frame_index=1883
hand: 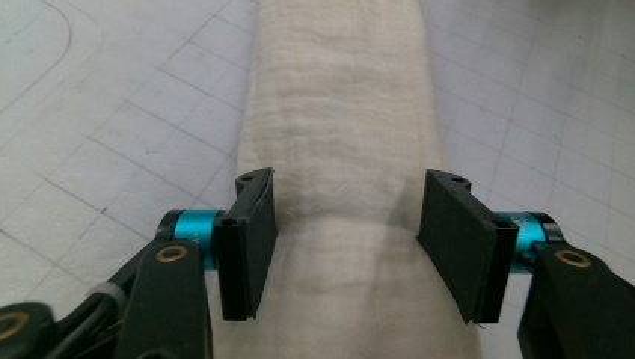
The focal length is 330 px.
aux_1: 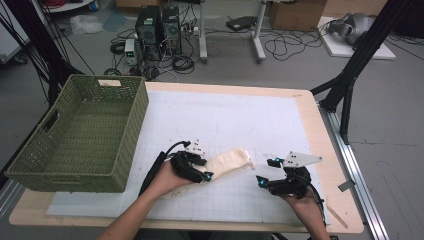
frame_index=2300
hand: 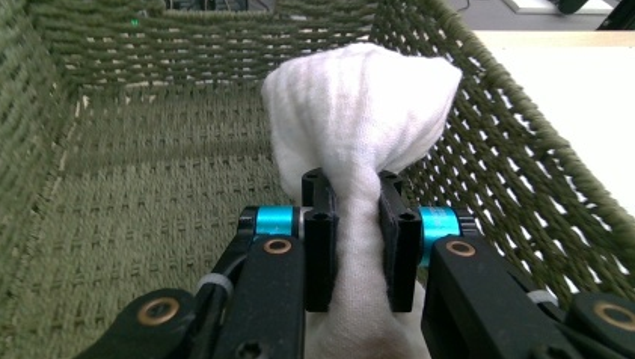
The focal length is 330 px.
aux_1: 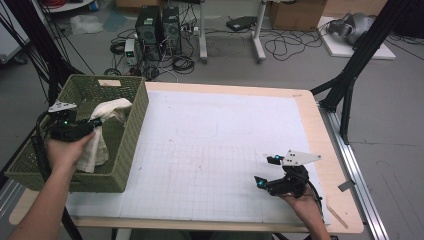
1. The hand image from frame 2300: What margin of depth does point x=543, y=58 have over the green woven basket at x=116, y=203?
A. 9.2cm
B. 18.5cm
B. 18.5cm
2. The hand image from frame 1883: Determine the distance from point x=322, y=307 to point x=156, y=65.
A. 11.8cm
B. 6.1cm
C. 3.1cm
A. 11.8cm
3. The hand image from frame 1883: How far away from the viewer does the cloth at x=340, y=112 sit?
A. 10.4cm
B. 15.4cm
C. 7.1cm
A. 10.4cm
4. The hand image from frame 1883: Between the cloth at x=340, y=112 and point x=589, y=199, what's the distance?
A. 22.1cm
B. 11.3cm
B. 11.3cm
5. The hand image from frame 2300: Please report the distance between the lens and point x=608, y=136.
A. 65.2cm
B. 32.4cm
B. 32.4cm
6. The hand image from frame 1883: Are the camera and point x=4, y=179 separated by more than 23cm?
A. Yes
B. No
B. No
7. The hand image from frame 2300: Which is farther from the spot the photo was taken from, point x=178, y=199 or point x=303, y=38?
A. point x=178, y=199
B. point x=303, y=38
B. point x=303, y=38
